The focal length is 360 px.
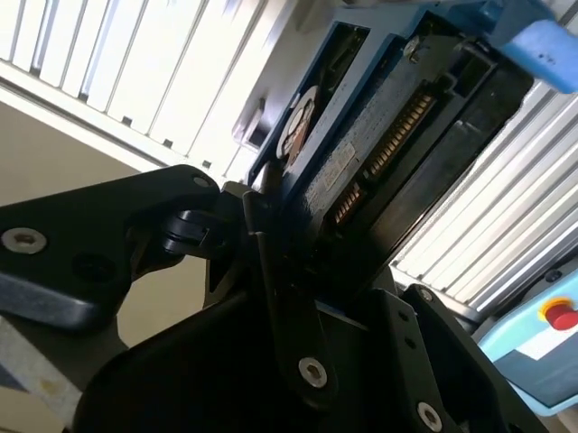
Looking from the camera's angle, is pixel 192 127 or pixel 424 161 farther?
pixel 192 127

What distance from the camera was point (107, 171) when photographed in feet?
1.15

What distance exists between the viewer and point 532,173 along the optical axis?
14.27 inches

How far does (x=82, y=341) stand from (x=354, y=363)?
0.183ft

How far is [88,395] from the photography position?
0.05 m

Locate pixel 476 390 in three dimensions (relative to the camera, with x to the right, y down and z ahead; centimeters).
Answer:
(4.7, 4.3, 8.8)

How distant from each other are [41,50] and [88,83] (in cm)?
4.0

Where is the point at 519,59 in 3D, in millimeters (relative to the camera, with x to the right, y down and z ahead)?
(49, -34, 75)

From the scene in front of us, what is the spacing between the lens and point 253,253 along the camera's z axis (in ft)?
0.30

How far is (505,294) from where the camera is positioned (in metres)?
0.45

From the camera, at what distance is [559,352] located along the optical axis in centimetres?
44.3

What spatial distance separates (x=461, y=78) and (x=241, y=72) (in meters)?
0.26

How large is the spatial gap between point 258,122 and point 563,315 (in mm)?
381

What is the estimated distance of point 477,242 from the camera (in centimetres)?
40.4

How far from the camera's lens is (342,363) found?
0.08 metres

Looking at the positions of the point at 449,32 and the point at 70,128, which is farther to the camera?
the point at 70,128

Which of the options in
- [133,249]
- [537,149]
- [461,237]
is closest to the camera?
[133,249]

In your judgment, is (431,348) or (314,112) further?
(314,112)

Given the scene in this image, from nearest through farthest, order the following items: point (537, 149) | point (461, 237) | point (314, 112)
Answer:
point (314, 112) → point (537, 149) → point (461, 237)

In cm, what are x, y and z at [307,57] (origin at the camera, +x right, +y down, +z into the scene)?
(1.5, -13.4, 29.3)

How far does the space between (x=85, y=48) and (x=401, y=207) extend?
0.32m

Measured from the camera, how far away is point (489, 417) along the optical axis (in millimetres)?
81

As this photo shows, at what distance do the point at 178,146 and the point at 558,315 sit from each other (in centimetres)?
43.8
